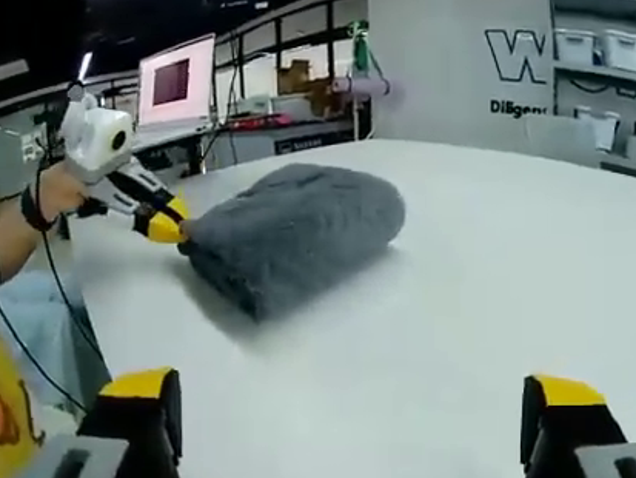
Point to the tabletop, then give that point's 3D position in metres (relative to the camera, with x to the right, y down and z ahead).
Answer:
(475, 304), at (0.131, 0.057, 0.248)

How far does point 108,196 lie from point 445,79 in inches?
111.53

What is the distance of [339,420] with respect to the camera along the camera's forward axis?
16.4 cm

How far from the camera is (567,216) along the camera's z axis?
0.408 m

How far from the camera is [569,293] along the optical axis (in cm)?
23.4

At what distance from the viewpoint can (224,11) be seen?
64.7cm

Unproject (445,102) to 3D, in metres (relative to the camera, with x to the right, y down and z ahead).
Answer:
(1.102, -1.195, 2.506)

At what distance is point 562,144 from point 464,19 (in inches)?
66.84

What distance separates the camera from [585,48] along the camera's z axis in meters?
1.234

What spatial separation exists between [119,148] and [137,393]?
302 mm

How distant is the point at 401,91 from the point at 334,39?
1546mm

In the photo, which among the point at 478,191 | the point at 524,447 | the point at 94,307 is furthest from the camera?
the point at 478,191

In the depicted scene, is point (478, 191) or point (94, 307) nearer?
point (94, 307)

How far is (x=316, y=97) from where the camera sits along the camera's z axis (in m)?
2.890

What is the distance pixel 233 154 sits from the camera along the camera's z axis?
261.6 centimetres

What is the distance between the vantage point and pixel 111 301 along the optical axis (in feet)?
0.937

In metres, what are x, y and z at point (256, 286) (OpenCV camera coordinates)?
(-0.045, 0.035, 0.235)

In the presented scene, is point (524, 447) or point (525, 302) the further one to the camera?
point (525, 302)
